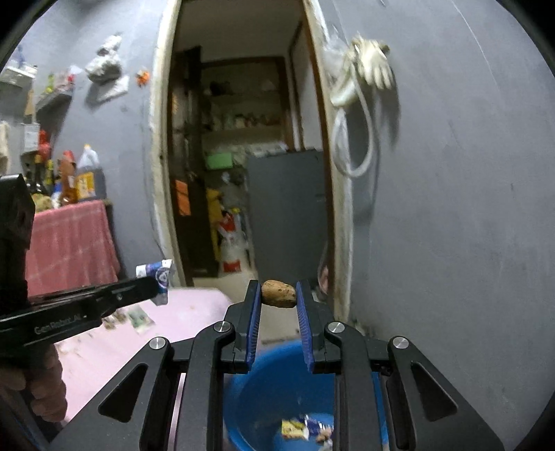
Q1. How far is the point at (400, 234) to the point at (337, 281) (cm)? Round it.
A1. Best guess: 38 cm.

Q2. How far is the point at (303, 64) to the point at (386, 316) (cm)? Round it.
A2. Best guess: 182 cm.

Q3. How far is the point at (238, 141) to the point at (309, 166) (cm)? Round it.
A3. Best guess: 105 cm.

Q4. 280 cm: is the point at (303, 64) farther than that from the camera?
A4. no

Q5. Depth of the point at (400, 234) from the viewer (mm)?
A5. 634 mm from the camera.

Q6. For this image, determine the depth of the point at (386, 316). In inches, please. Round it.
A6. It's 29 in away.

